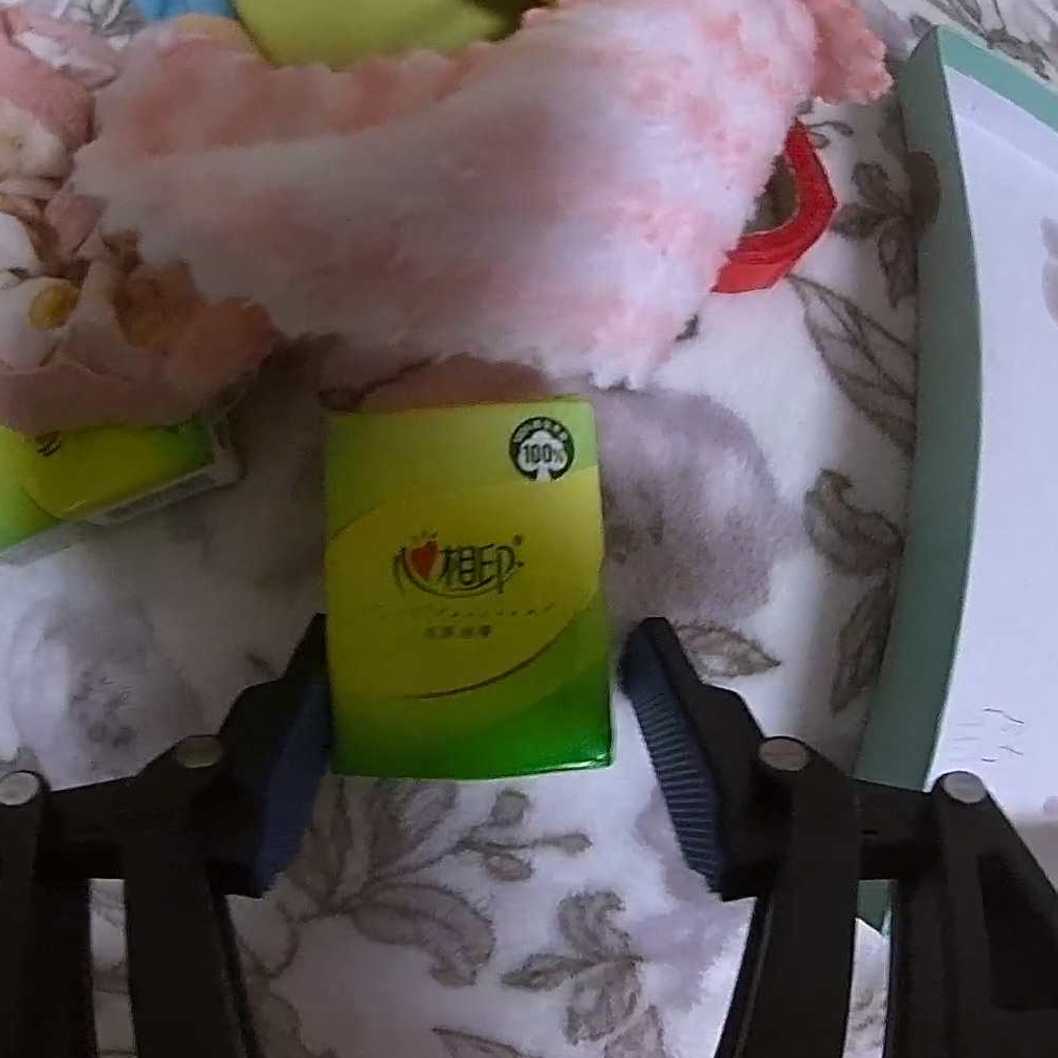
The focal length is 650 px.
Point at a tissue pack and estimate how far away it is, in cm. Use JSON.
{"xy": [466, 592], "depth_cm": 10.2}
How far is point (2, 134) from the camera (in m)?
0.08
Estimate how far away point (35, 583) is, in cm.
12.7
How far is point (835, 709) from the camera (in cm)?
11.8
